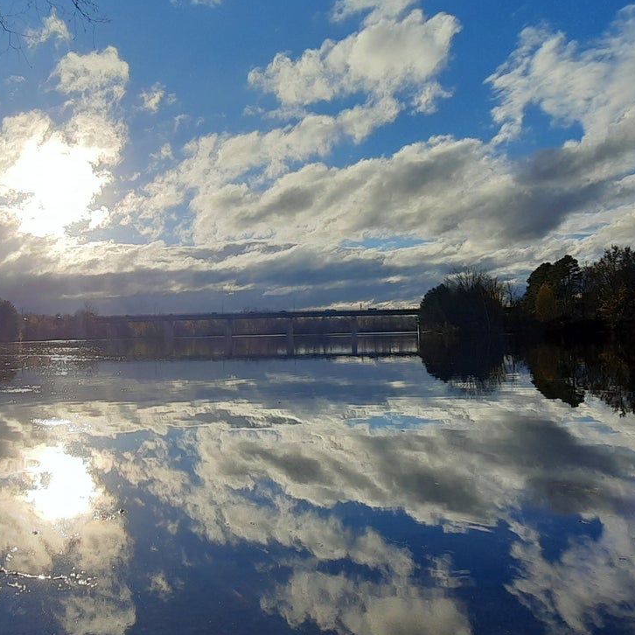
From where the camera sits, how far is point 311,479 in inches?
578

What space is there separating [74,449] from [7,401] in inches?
630

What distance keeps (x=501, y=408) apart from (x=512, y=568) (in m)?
19.1

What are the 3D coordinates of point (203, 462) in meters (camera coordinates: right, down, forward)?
(-2.67, 3.31, 16.85)

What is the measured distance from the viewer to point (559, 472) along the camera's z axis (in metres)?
15.4

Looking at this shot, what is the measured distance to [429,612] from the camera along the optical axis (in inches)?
317

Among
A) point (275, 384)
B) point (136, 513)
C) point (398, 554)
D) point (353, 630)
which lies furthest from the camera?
point (275, 384)

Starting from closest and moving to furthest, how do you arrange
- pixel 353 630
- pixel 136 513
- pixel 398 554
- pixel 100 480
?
1. pixel 353 630
2. pixel 398 554
3. pixel 136 513
4. pixel 100 480

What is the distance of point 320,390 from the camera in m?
38.9

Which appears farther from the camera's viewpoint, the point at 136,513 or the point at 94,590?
the point at 136,513

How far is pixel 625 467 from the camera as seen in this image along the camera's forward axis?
15870 millimetres

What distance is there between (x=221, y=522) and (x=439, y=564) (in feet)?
12.0

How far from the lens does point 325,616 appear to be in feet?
25.9

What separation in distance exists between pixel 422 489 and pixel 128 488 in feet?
18.4

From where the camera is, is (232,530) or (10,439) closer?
(232,530)

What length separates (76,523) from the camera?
37.9ft

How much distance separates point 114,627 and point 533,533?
20.7 feet

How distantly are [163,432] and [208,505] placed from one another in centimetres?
948

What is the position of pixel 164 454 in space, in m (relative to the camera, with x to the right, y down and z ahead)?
(-3.81, 3.36, 17.99)

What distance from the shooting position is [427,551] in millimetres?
10200

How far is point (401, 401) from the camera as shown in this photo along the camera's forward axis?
3193cm

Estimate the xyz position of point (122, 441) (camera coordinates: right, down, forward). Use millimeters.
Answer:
(-5510, 3453, 20304)

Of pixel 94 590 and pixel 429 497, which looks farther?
pixel 429 497
